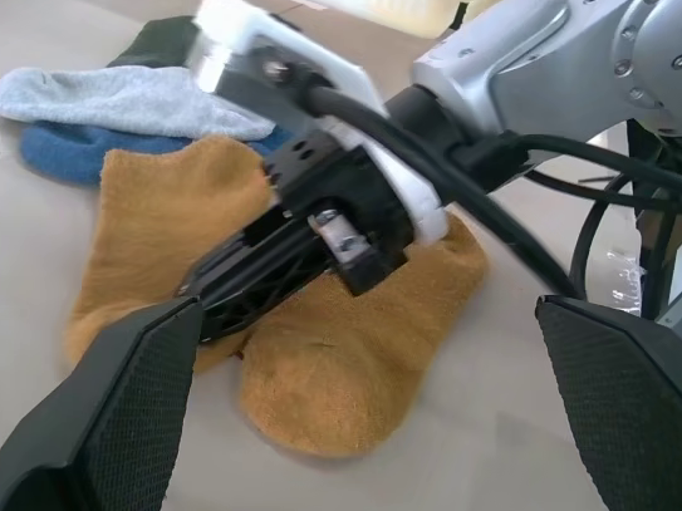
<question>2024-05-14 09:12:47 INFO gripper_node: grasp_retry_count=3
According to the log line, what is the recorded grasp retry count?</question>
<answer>The recorded grasp retry count is 3.</answer>
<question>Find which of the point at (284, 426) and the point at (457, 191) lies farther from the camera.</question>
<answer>point at (284, 426)</answer>
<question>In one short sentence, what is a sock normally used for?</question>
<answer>A sock is normally worn on the foot to keep it warm and comfortable.</answer>
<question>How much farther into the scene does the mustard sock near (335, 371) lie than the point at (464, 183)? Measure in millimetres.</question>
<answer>75</answer>
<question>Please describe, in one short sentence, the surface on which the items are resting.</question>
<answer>The items are resting on a plain, pale, smooth surface.</answer>
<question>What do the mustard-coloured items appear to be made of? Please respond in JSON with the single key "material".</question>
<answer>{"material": "soft fabric"}</answer>
